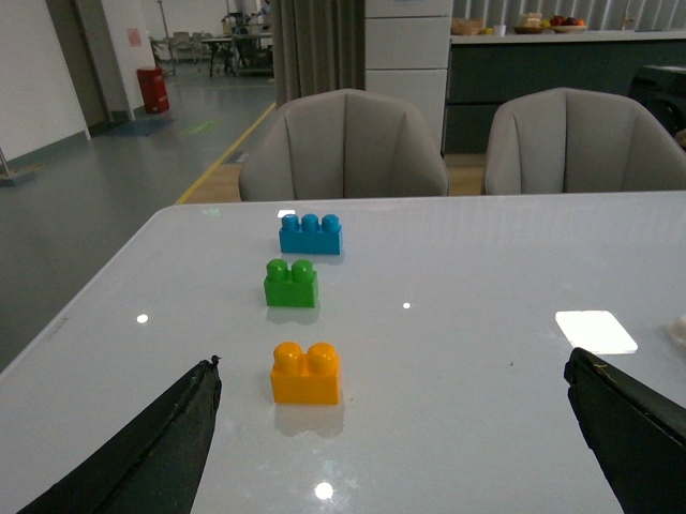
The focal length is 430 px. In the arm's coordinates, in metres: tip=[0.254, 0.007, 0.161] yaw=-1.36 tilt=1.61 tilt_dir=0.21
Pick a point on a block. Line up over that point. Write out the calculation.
Block: at (303, 379)
Going straight down, the gripper lands: below the picture
Offset right in the picture ~ -0.041 m
Offset up in the picture ~ 0.226 m
Picture right, in the arm's axes = (cos(yaw), sin(yaw)) = (cos(-1.36), sin(-1.36)) = (0.209, -0.978)
Picture up, in the arm's axes = (-sin(yaw), cos(yaw)) = (0.978, 0.209)
Move = offset right * picture right + offset up * picture up = -0.041 * (0.209, -0.978) + 0.226 * (0.978, 0.209) = (0.212, 0.087) m
Goal = tip + move = (0.254, 0.007) + (0.212, 0.087) = (0.466, 0.094) m
Distance to move = sqrt(0.212**2 + 0.087**2) = 0.229 m
Lined up before moving (within 0.02 m)? 0.229 >= 0.02, so no
